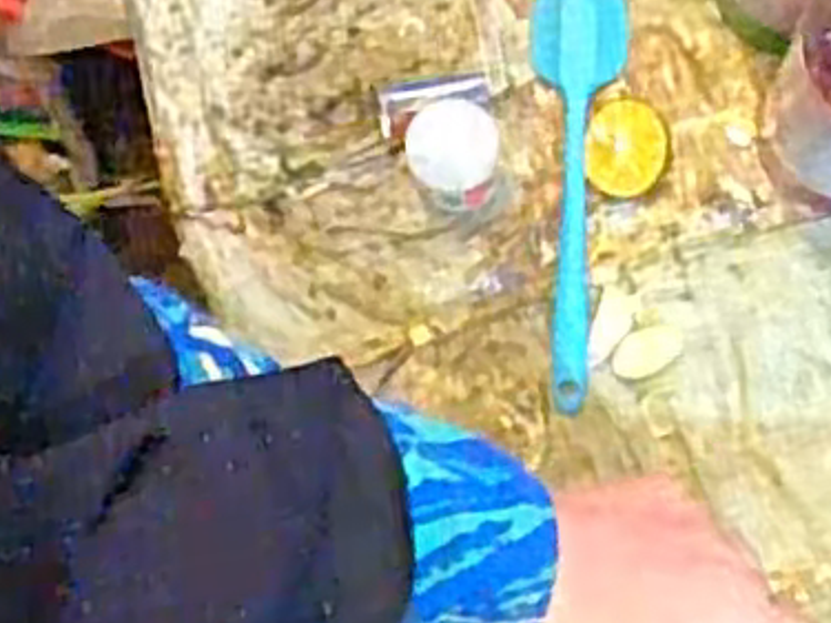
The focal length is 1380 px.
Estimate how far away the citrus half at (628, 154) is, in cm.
57.4
